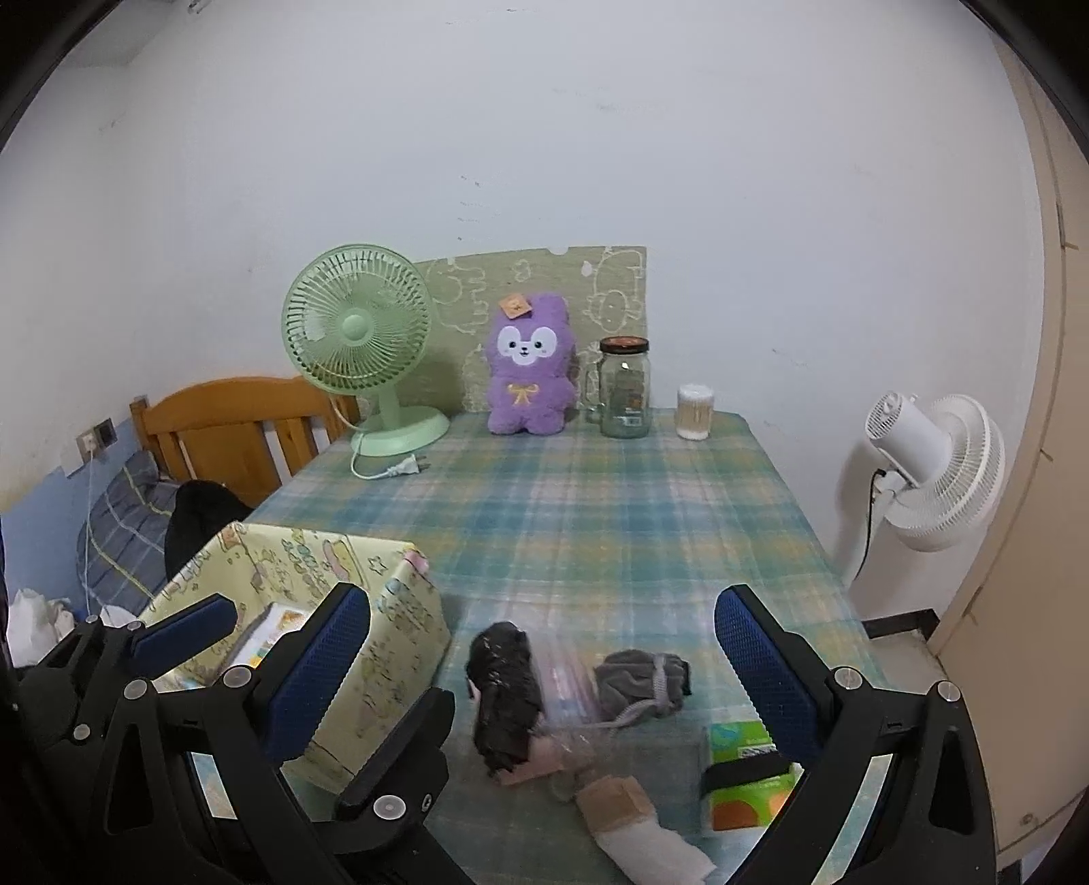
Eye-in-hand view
Input: To reach the green desk fan, does the purple plush need to go left or right, judging by the image? Return JSON.
Output: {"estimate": "left"}
Input: Centring the green-and-orange pack horizontally in the frame: does it need to travel right or left? Return JSON.
Output: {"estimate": "left"}
Input: In terms of distance from the camera, is the purple plush closer or farther than the green-and-orange pack? Return JSON.
Output: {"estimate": "farther"}
Input: Is the 0.2 m finger gap too small to fit the purple plush? Return JSON.
Output: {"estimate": false}
Input: In this wrist-camera image, is the green desk fan farther from the camera than the green-and-orange pack or closer to it? Return JSON.
Output: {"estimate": "farther"}
Input: Tell me whether the purple plush needs to go down or up in the image to reach the green-and-orange pack. Return JSON.
Output: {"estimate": "down"}
